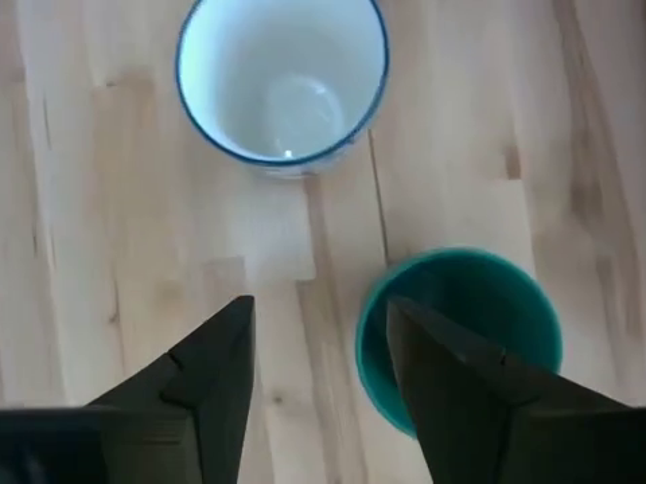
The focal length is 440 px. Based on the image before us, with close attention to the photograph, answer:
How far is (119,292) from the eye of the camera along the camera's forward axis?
280 millimetres

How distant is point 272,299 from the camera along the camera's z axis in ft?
0.91

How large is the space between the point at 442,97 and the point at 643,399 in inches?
8.56

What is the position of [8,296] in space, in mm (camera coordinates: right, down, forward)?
(-213, 37, 281)

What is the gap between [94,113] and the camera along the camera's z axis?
27.8 centimetres

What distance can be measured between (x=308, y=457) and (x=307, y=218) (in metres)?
0.15

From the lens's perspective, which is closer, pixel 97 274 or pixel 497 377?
pixel 497 377

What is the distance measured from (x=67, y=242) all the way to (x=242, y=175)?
12.6cm

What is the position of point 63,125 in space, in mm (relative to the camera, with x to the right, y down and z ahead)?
(-173, -78, 279)

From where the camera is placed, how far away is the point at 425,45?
0.897 ft

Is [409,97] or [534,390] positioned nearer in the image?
[534,390]

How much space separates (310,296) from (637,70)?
0.774ft

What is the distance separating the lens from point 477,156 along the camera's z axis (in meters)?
0.27

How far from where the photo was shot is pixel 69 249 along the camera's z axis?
280 mm

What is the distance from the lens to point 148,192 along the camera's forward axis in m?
0.28

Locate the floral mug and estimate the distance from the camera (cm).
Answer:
[281, 81], 27.3 cm

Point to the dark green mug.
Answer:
[493,300]

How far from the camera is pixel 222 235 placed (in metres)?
0.28
